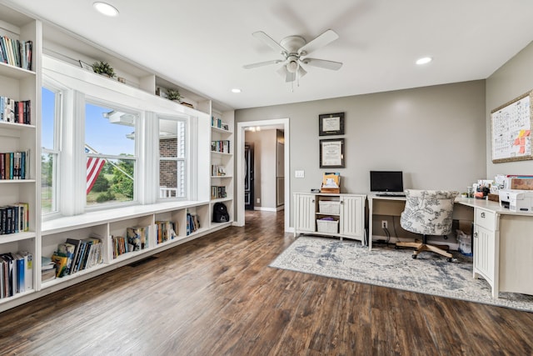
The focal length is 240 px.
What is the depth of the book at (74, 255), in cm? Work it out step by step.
Endpoints: (73, 238), (69, 274)
Real size: about 35.5 cm
Apparent size = sqrt((73 - 69)^2 + (274 - 238)^2) = 36 px
Distance from the camera = focal length * real size / apparent size = 240 * 35.5 / 36 = 236.7 cm
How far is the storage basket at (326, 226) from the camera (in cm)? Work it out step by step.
Endpoints: (316, 225), (338, 227)
Real size: about 35.4 cm
Apparent size = sqrt((338 - 316)^2 + (227 - 225)^2) = 22 px
Distance from the camera = focal length * real size / apparent size = 240 * 35.4 / 22 = 386.2 cm
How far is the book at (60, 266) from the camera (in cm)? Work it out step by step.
Endpoints: (60, 253), (58, 277)
Real size: about 22.5 cm
Apparent size = sqrt((60 - 58)^2 + (277 - 253)^2) = 24 px
Distance from the camera = focal length * real size / apparent size = 240 * 22.5 / 24 = 225.0 cm
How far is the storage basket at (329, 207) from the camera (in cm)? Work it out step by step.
Endpoints: (318, 207), (340, 207)
Real size: about 35.1 cm
Apparent size = 340 - 318 = 22 px
Distance from the camera = focal length * real size / apparent size = 240 * 35.1 / 22 = 382.9 cm
